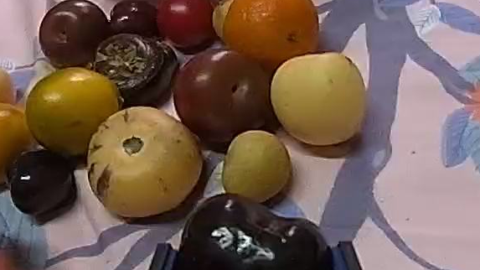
Question: Mirror this picture across its horizontal midline: is the tan round fruit at column 317, row 92 now right or left of centre?
Answer: Right

Question: From the camera's angle, does the tan round fruit at column 317, row 92 head right if it's pushed away from the yellowish fruit at column 71, row 100?
Answer: Yes

